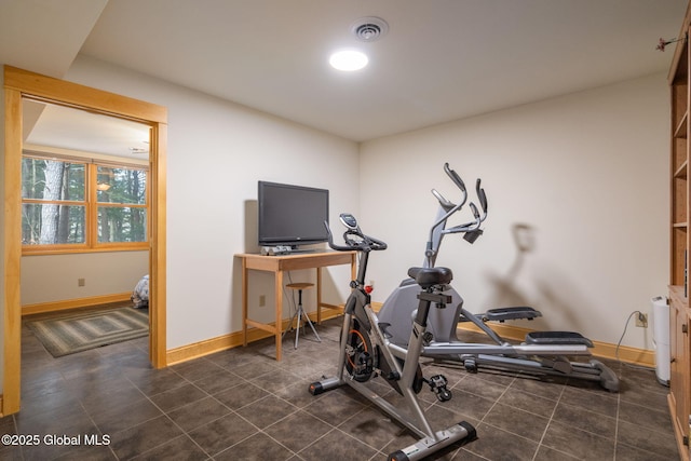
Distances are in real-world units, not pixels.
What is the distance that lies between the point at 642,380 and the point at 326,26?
3.36 meters

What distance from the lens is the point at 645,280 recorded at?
2748 millimetres

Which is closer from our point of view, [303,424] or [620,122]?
[303,424]

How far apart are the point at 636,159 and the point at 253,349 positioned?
3.77 meters

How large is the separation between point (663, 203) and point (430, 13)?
96.1 inches

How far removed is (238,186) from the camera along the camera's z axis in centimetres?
333

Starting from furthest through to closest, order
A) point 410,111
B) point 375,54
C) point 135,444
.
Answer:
point 410,111, point 375,54, point 135,444

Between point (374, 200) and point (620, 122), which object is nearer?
point (620, 122)

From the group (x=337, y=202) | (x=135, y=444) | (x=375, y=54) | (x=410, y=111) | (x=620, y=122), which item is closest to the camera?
(x=135, y=444)

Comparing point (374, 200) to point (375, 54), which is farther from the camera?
point (374, 200)

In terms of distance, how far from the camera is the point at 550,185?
3197 millimetres

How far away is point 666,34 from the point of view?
7.02 ft

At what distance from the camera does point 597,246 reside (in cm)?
295

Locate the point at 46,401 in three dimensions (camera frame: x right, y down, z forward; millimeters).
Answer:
(-1998, 1142, 2227)

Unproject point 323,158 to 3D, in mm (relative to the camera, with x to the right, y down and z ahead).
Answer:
(-285, -932, 4285)

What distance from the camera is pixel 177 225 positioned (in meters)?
2.87

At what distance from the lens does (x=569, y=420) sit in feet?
6.54

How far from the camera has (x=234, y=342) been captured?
3.27m

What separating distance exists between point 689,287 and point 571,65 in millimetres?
1834

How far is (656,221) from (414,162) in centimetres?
238

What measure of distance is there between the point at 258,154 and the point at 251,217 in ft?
2.20

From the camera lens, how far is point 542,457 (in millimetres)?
1674

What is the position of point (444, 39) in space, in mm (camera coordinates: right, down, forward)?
(642, -1242, 2162)
